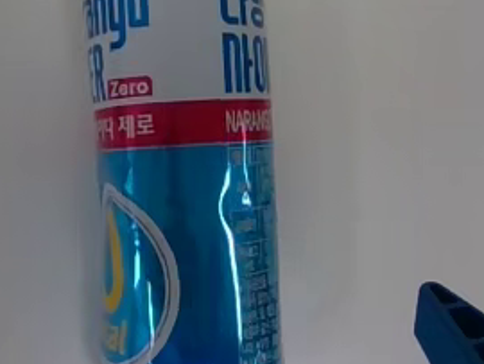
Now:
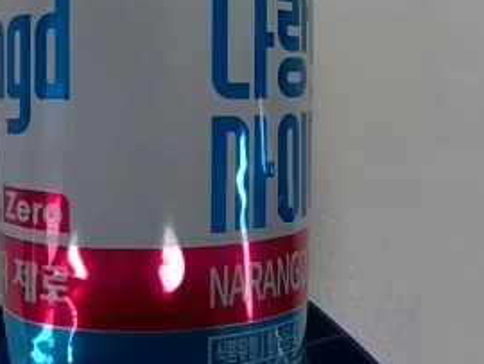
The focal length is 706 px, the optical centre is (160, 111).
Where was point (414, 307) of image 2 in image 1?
[307, 180]
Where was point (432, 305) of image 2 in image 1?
[319, 178]
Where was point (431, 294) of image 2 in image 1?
[317, 172]
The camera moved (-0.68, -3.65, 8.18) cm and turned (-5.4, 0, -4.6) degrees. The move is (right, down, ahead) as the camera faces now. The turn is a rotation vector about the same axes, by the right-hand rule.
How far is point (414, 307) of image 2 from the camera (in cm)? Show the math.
Same point in image 1: (307, 180)
Lens distortion: small
With the camera's turn undone = (307, 180) rotated by (5.4, 0, 4.6) degrees = (303, 125)
Disparity in y = 125 - 307 = -182 px
Pixels from centre = 125 - 111 = 14 px
Depth = (focal length * move down - pixels from centre * move ahead) / disparity = (706 * (-3.65) - 14 * 8.18) / (-182) = (-2576.9 - 114.52) / (-182) = -2691.42 / (-182) = 14.8 cm
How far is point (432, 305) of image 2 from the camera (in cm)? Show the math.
Same point in image 1: (319, 178)
Lens distortion: small
With the camera's turn undone = (319, 178) rotated by (5.4, 0, 4.6) degrees = (315, 124)
Disparity in y = 124 - 305 = -181 px
Pixels from centre = 124 - 111 = 13 px
Depth = (focal length * move down - pixels from centre * move ahead) / disparity = (706 * (-3.65) - 13 * 8.18) / (-181) = (-2576.9 - 106.34) / (-181) = -2683.24 / (-181) = 14.8 cm
